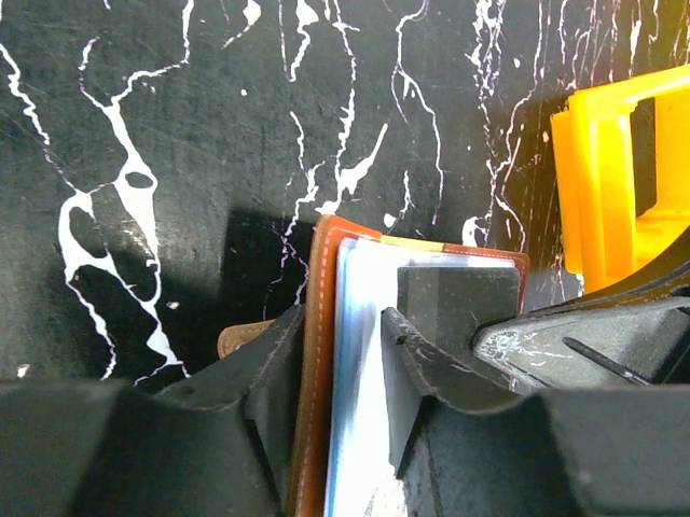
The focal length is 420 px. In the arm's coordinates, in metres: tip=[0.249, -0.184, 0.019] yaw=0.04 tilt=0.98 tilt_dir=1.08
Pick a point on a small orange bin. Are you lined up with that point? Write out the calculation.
Small orange bin: at (609, 242)
Spot straight below the gripper: (341, 316)
Gap right in the image ≈ 0.169 m
Gap up in the image ≈ 0.027 m
Image right, in the arm's axes = (cos(yaw), sin(yaw)) = (cos(0.04), sin(0.04)) = (0.999, 0.040)
Image up, in the arm's axes = (-sin(yaw), cos(yaw)) = (-0.040, 0.999)
Move = gap right × image right + gap up × image up = 0.169 × (0.999, 0.040) + 0.027 × (-0.040, 0.999) = (0.168, 0.034) m
Goal = tip + move = (0.249, -0.184) + (0.168, 0.034) = (0.417, -0.150) m
Length of the move = √(0.168² + 0.034²) = 0.171 m
Lined up (within 0.02 m)? 0.171 ≥ 0.02, so no
